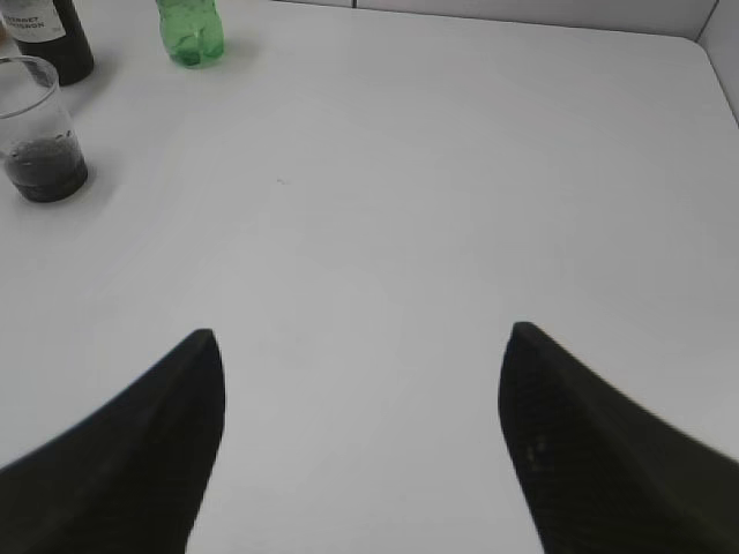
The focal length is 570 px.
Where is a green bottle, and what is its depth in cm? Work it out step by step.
Location: (191, 28)
Edge pixels: (162, 35), (222, 28)
Apparent size = √((222 − 162)² + (35 − 28)²) = 60 px
Real size ≈ 5.6 cm
Distance = focal length × real size / apparent size = 570 × 5.6 / 60 = 53.2 cm
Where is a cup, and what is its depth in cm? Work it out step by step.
Location: (42, 161)
Edge pixels: (9, 57), (54, 199)
Apparent size = √((54 − 9)² + (199 − 57)²) = 149 px
Real size ≈ 10.6 cm
Distance = focal length × real size / apparent size = 570 × 10.6 / 149 = 40.6 cm
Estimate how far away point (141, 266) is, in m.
0.41
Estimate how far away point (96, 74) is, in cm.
55.2
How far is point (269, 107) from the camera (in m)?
0.53
